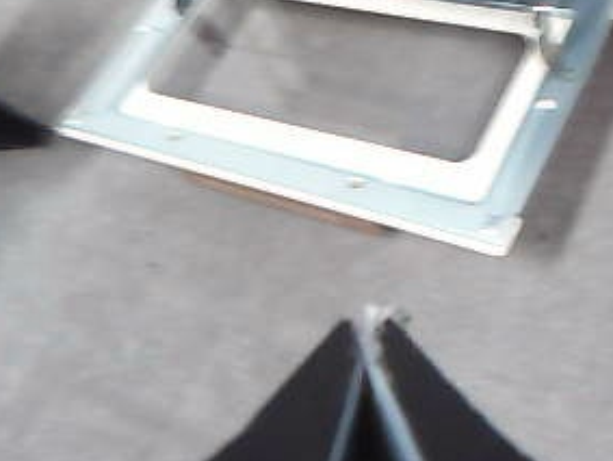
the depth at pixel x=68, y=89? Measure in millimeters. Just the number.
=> 667
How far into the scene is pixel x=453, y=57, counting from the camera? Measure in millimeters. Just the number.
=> 561
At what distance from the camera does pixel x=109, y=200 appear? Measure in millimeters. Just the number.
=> 598
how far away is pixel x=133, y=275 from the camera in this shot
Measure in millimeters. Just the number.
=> 559
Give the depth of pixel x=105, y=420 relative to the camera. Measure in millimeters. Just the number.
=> 514
